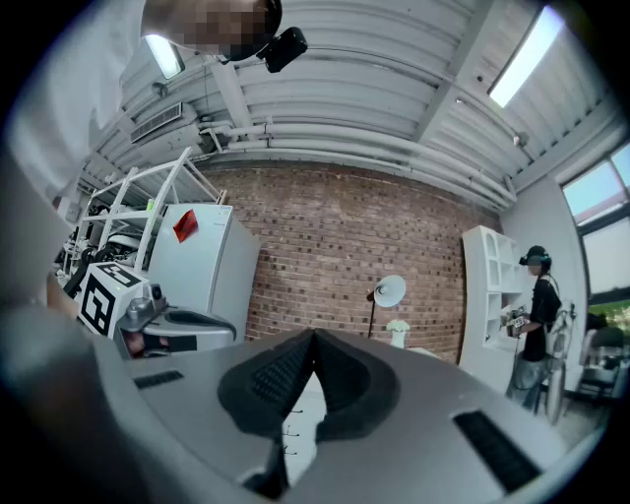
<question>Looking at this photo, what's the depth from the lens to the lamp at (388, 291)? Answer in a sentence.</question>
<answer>The camera is separated from the lamp at (388, 291) by 63 centimeters.</answer>
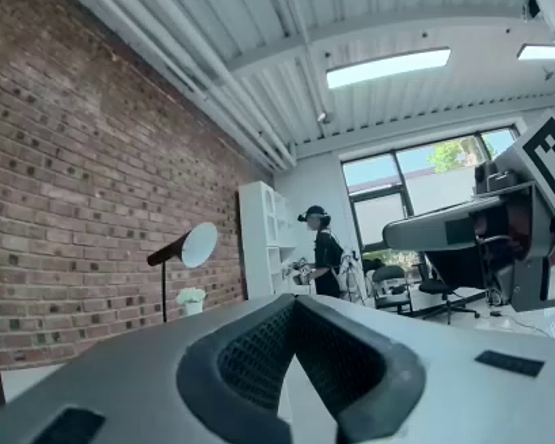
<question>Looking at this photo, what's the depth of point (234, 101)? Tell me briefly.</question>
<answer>The camera is separated from point (234, 101) by 194 centimeters.</answer>
